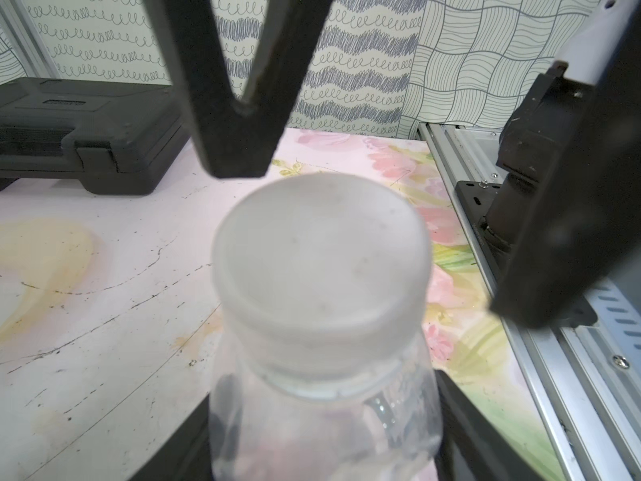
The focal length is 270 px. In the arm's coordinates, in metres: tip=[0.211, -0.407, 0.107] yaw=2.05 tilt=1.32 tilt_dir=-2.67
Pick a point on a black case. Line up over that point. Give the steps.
Black case: at (104, 134)
Where the gripper would land: (330, 459)
Offset right in the picture ≈ -0.240 m
Offset up in the picture ≈ 0.240 m
Picture right, in the arm's axes = (cos(yaw), sin(yaw)) = (cos(2.05), sin(2.05)) = (-0.461, 0.887)
Picture up, in the arm's axes = (-sin(yaw), cos(yaw)) = (-0.887, -0.461)
Move = offset right × picture right + offset up × picture up = -0.240 × (-0.461, 0.887) + 0.240 × (-0.887, -0.461) = (-0.102, -0.324) m
Goal = tip + move = (0.211, -0.407) + (-0.102, -0.324) = (0.109, -0.731) m
Distance to move = √((-0.102)² + (-0.324)²) = 0.340 m
Lined up before the move (within 0.02 m)? 0.340 ≥ 0.02, so no
